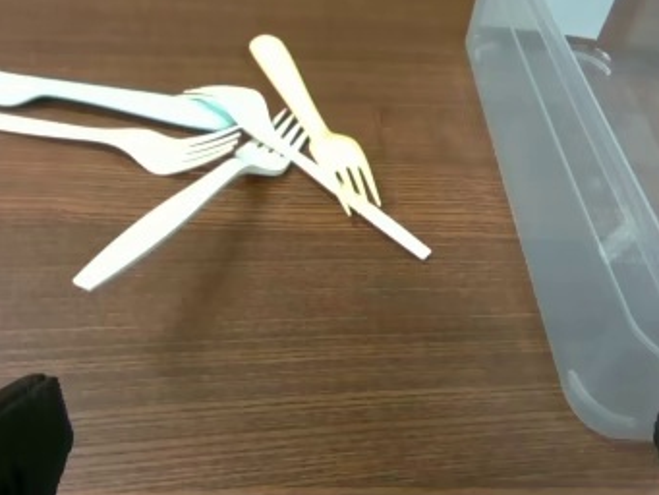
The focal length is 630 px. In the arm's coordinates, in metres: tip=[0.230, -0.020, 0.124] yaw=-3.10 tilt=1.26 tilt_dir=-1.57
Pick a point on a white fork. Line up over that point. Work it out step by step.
White fork: pixel (254, 161)
Where the gripper would land: below the image
Offset right in the image: about -0.038 m
Offset up in the image: about 0.190 m
Image right, in the arm's axes = (cos(yaw), sin(yaw)) = (cos(-3.10), sin(-3.10)) = (-0.999, -0.042)
Image up, in the arm's axes = (-sin(yaw), cos(yaw)) = (0.042, -0.999)
Move = offset right * image right + offset up * image up = -0.038 * (-0.999, -0.042) + 0.190 * (0.042, -0.999) = (0.046, -0.188) m
Goal = tip + move = (0.230, -0.020) + (0.046, -0.188) = (0.276, -0.208) m
Distance to move = sqrt(0.046^2 + (-0.188)^2) = 0.194 m
Lined up already (within 0.02 m)? 0.194 >= 0.02, so no
